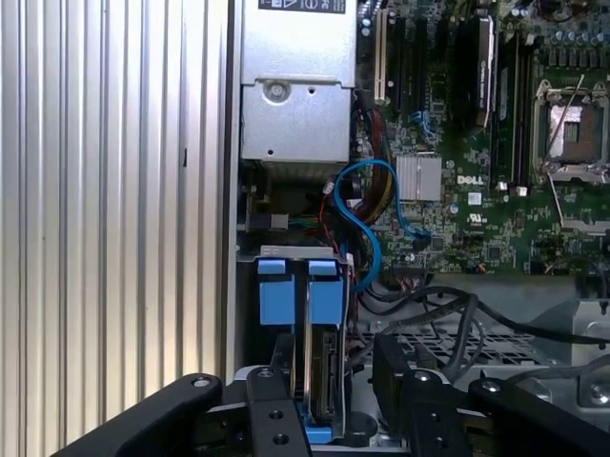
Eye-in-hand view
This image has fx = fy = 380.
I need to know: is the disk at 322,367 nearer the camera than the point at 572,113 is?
yes

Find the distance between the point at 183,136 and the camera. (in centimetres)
The point at 183,136 sits about 38.2cm away.

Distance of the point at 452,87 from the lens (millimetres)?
That's 356mm.

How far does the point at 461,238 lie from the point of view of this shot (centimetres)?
Around 36.8cm.

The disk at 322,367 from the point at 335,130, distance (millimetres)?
About 145mm.

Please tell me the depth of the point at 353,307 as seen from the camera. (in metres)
0.304m, roughly.

